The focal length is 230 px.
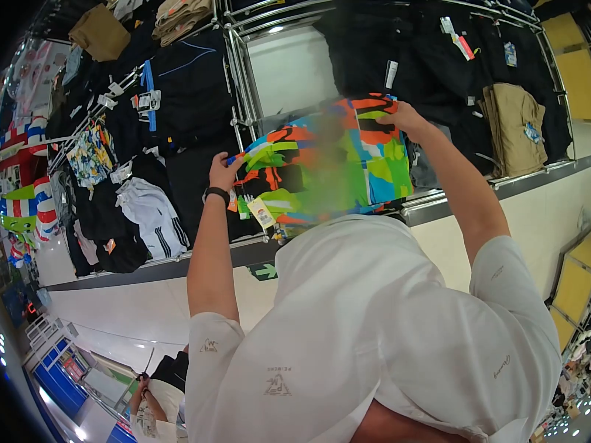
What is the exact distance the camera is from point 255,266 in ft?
5.71

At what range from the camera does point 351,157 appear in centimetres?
55.2

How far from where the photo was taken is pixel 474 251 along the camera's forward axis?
0.921ft

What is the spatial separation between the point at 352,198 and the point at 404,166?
0.16m

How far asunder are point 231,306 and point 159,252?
0.65m

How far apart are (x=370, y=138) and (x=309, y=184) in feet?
0.67

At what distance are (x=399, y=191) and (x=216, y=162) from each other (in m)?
0.48

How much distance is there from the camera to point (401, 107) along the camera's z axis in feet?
1.44

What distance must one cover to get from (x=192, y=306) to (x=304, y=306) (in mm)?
216

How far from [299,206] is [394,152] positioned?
0.29 m

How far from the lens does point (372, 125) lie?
508mm

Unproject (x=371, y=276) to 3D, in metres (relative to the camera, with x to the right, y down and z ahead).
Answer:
(0.095, 0.070, 0.271)

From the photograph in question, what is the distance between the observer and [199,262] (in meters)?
0.40

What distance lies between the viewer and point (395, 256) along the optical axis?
0.970 ft

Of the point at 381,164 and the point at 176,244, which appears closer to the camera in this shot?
the point at 381,164

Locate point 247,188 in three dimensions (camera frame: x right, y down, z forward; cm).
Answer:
(-13.0, -8.7, 60.4)

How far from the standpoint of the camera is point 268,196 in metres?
0.61

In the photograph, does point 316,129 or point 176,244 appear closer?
point 316,129

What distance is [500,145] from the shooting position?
539 millimetres

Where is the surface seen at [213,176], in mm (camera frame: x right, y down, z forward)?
(-205, -109, 534)
